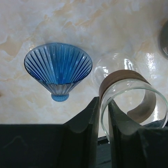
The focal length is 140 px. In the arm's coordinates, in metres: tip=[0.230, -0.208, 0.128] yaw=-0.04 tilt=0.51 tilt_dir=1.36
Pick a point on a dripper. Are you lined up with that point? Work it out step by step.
Dripper: at (58, 68)
Spot straight below the gripper: (103, 101)
Gap right in the image ≈ -0.071 m
Gap up in the image ≈ 0.011 m
Image right, in the arm's axes = (cos(yaw), sin(yaw)) = (cos(-0.04), sin(-0.04)) = (0.999, -0.040)
Image up, in the arm's axes = (-sin(yaw), cos(yaw)) = (0.040, 0.999)
Move = gap right · image right + gap up · image up = -0.071 · (0.999, -0.040) + 0.011 · (0.040, 0.999) = (-0.070, 0.014) m
Target = tip + move = (0.230, -0.208) + (-0.070, 0.014) = (0.160, -0.194) m
Distance to move = √((-0.070)² + 0.014²) = 0.071 m
Lined up (within 0.02 m)? 0.071 ≥ 0.02, so no
